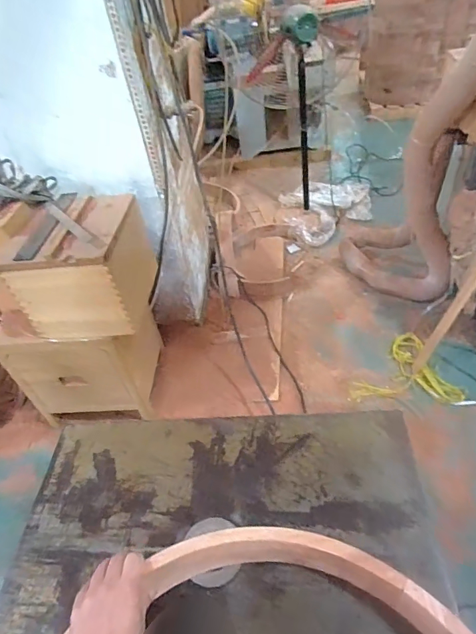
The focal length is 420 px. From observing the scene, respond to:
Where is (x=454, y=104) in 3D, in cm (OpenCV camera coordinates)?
(69.4, -68.2, 138.4)

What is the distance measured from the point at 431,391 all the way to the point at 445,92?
3.466 ft

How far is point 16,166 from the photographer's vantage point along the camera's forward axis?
1.42 meters

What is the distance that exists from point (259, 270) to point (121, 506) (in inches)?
75.75

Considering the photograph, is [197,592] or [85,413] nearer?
[197,592]

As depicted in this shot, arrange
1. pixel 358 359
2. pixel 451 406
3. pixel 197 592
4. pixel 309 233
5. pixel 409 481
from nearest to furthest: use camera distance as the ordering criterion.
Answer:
1. pixel 197 592
2. pixel 409 481
3. pixel 451 406
4. pixel 358 359
5. pixel 309 233

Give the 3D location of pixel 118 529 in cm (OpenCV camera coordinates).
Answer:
(-19.4, 34.2, 66.8)

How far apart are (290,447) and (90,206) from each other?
1.03 meters

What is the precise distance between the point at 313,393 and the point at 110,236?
41.63 inches

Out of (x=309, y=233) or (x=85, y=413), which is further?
(x=309, y=233)

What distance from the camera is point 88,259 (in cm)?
120.9

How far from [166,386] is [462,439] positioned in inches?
47.49

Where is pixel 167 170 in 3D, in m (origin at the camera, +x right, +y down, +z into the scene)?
(-0.264, -0.542, 1.563)

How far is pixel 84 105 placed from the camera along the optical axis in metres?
1.46

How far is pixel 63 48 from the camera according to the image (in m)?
1.39

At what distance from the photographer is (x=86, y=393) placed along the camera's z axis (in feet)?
5.34

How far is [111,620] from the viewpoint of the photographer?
46.2cm

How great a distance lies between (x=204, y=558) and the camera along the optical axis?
21.71 inches

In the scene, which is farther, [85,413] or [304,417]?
[85,413]

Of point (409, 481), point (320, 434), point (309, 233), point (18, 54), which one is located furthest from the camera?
point (309, 233)

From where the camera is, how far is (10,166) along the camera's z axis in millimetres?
1395

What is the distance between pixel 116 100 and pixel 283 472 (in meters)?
1.37

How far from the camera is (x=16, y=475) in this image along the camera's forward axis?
5.548 ft
